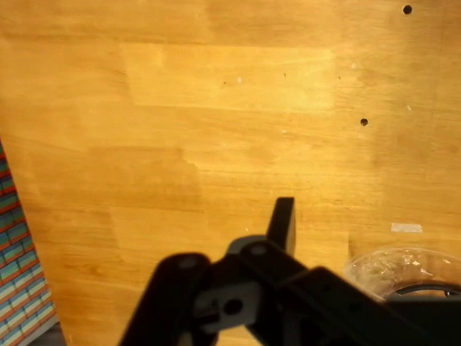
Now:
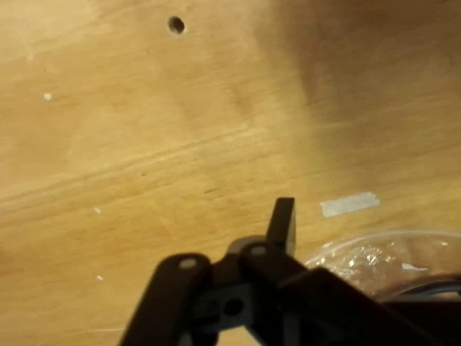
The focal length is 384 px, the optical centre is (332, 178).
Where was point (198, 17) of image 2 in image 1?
[376, 122]
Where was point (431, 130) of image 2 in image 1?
[460, 204]
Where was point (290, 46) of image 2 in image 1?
[411, 148]
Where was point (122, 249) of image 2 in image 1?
hidden
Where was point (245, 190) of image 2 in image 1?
[357, 205]
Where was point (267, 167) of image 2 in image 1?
[374, 197]
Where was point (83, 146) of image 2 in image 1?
[286, 158]
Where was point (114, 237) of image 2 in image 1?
hidden
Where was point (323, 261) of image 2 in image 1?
[380, 254]
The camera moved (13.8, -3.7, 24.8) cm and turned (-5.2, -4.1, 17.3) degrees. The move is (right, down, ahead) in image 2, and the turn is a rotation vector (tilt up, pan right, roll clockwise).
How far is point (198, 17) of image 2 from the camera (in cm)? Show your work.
Match in image 1: (376, 122)
Lens distortion: small
With the camera's turn undone = (376, 122) rotated by (5.2, 4.1, -17.3) degrees = (380, 71)
Parallax in x = 380 - 198 = 182 px
Pixels from centre = 380 - 332 = 48 px
Depth = (focal length · move right - pixels from centre · move ahead) / parallax = (384 · 13.8 - 48 · 24.8) / 182 = (5299.2 - 1190.4) / 182 = 4108.8 / 182 = 22.6 cm
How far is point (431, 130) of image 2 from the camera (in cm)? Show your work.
Match in image 1: (460, 204)
Lens distortion: small
With the camera's turn undone = (460, 204) rotated by (5.2, 4.1, -17.3) degrees = (488, 125)
Parallax in x = 488 - 431 = 57 px
Pixels from centre = 488 - 332 = 156 px
Depth = (focal length · move right - pixels from centre · move ahead) / parallax = (384 · 13.8 - 156 · 24.8) / 57 = (5299.2 - 3868.8) / 57 = 1430.4 / 57 = 25.1 cm
